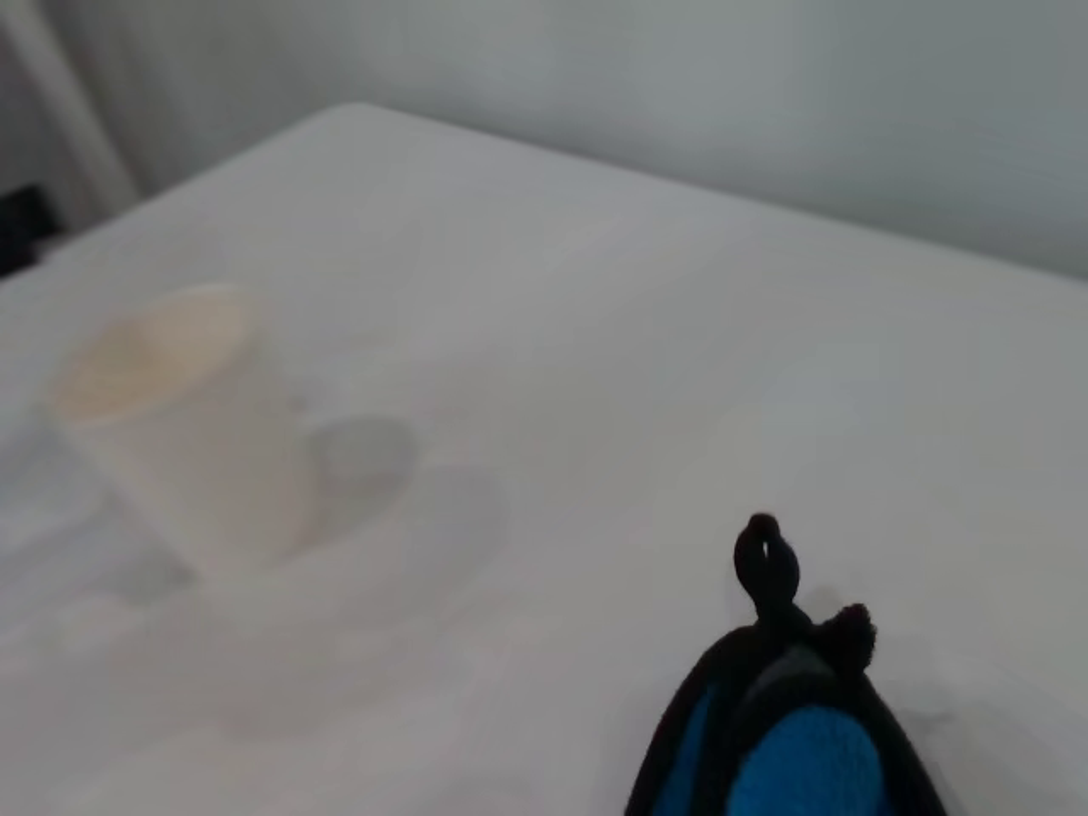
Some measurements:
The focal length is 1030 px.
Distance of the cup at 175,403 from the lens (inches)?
11.8 in.
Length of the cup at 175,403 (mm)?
96 mm.
